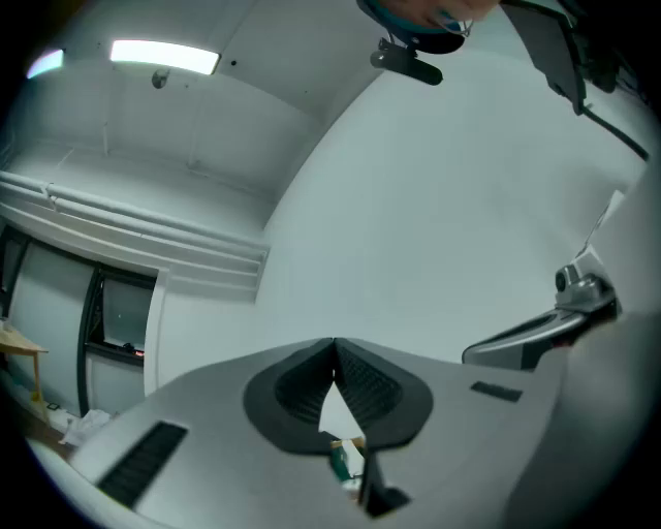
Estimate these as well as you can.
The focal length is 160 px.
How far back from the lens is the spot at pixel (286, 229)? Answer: 116.0 centimetres, roughly.
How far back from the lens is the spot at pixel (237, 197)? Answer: 164.5 centimetres, roughly.
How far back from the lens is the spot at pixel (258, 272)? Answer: 148.9 centimetres, roughly.
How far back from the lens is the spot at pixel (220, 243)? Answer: 110.2 centimetres, roughly.
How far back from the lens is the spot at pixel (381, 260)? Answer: 47.5 centimetres, roughly.
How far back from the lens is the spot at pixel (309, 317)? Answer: 68.2 centimetres, roughly.
